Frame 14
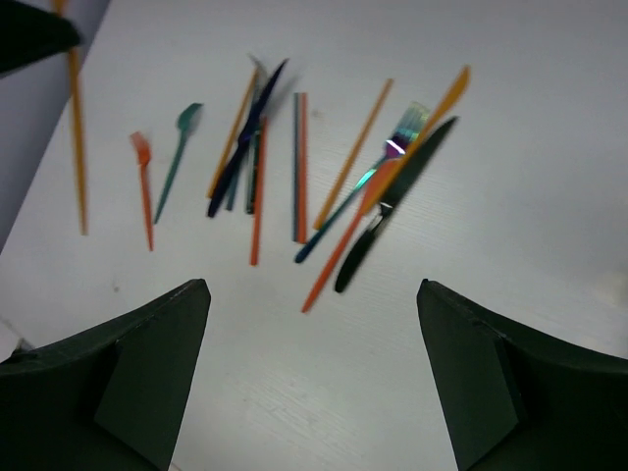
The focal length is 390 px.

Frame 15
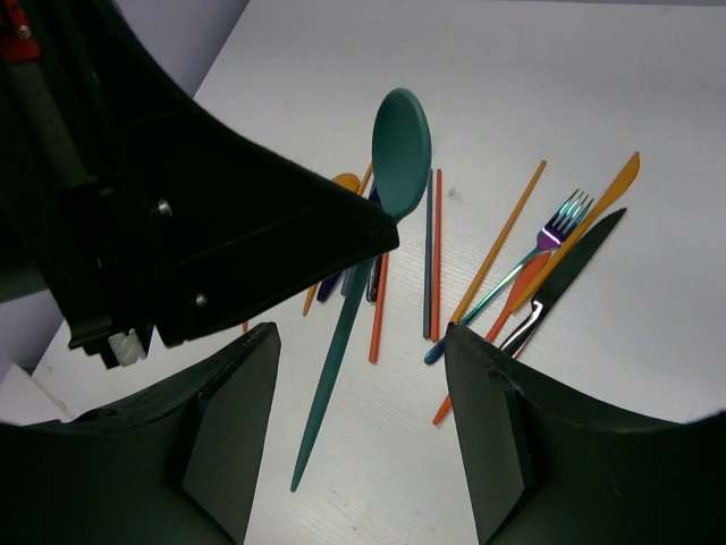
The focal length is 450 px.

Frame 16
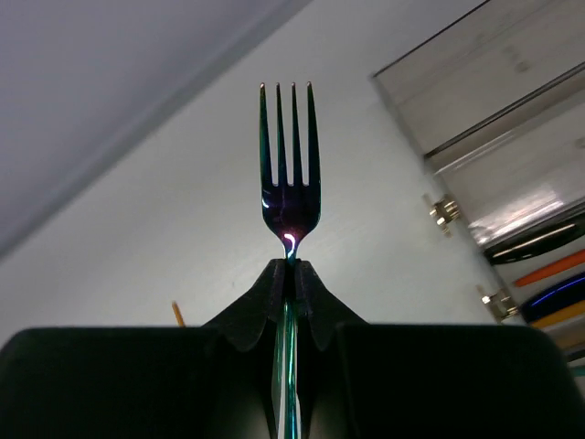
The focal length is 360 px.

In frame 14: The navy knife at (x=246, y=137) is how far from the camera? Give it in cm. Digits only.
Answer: 47.5
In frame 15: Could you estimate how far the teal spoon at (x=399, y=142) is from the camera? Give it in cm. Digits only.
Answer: 15.8
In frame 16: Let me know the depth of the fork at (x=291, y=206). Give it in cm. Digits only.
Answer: 14.0
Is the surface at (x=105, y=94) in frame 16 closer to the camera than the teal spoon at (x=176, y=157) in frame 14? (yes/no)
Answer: Yes
